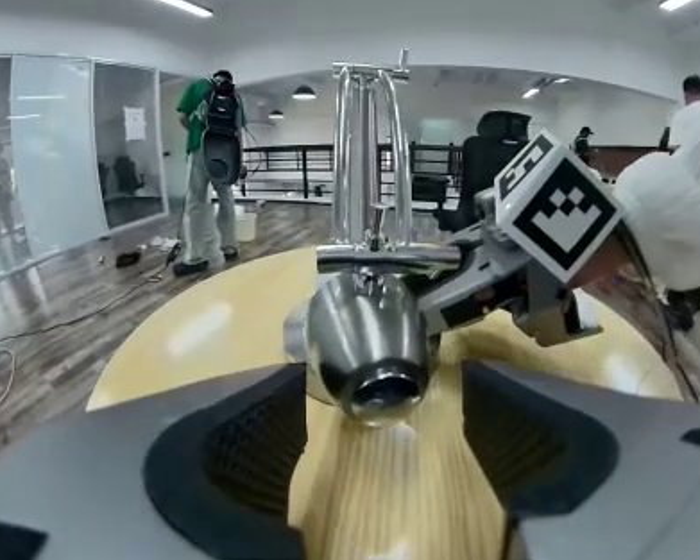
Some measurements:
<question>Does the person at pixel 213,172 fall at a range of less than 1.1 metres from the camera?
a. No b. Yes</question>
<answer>a. No</answer>
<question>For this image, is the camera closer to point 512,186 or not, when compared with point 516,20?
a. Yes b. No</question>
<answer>a. Yes</answer>
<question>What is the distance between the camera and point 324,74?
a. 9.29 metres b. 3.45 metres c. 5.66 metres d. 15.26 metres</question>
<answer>b. 3.45 metres</answer>
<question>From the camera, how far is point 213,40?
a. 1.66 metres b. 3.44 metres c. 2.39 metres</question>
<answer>b. 3.44 metres</answer>
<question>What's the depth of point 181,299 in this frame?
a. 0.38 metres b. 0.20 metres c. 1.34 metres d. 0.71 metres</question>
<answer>a. 0.38 metres</answer>
